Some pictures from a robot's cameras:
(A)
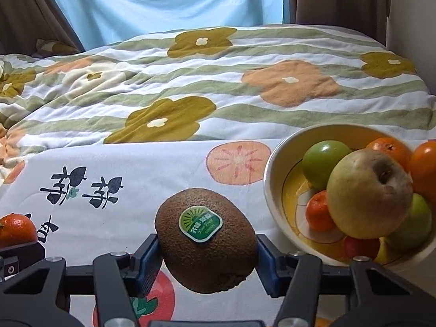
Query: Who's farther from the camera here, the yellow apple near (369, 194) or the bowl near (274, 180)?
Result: The bowl.
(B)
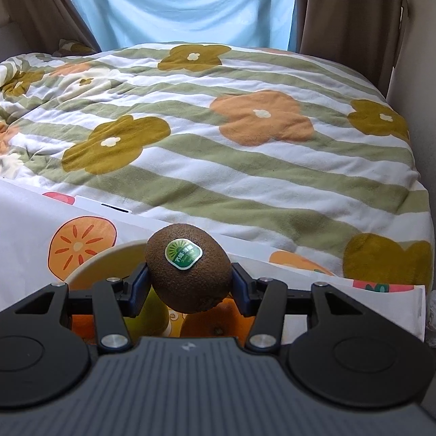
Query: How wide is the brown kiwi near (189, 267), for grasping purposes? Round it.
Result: Around 0.04 meters.
